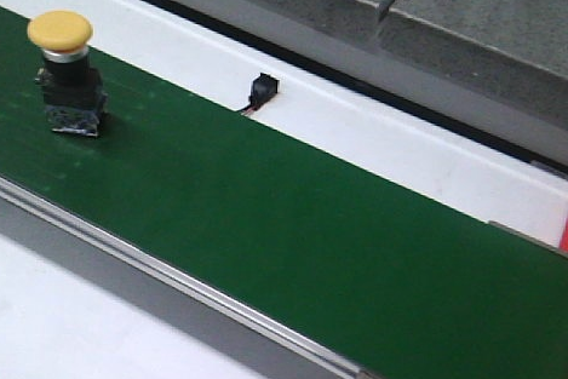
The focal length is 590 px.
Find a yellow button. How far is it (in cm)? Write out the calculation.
Position in the image: (55, 30)
Endpoints: (28, 31), (92, 31)
Apparent span = 92 - 28 = 64 px
Actual span ≈ 3.8 cm
Distance from the camera = focal length * actual span / apparent span = 590 * 3.8 / 64 = 35.0 cm
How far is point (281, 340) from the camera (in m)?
0.36
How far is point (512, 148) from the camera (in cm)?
57.1
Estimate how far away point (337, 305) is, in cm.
36.1
